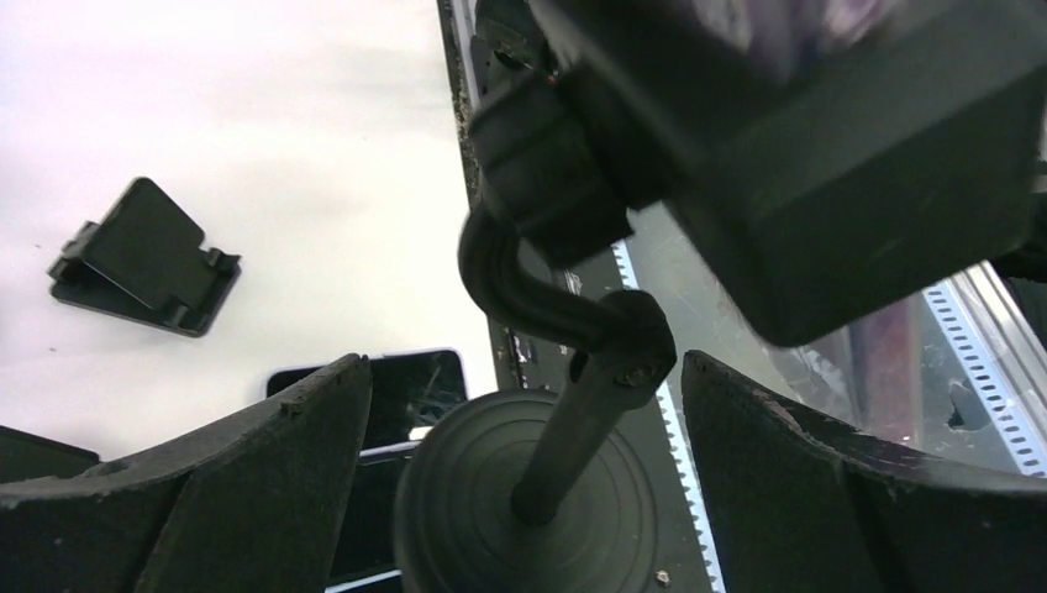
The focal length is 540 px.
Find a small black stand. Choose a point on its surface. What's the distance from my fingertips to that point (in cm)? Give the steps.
Where the fingertips would meet: at (524, 365), depth: about 14.9 cm
Small black stand: at (136, 272), depth: about 35.0 cm
Forward = object depth - fingertip depth = 35.0 - 14.9 = 20.1 cm
Right of the fingertips: about -26.0 cm
Down from the fingertips: about -3.6 cm
Total distance = sqrt(forward^2 + right^2 + down^2) = sqrt(20.1^2 + (-26.0)^2 + (-3.6)^2) = 33.1 cm
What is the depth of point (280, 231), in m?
0.460
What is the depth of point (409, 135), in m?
0.538
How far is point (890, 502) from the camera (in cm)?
6.3
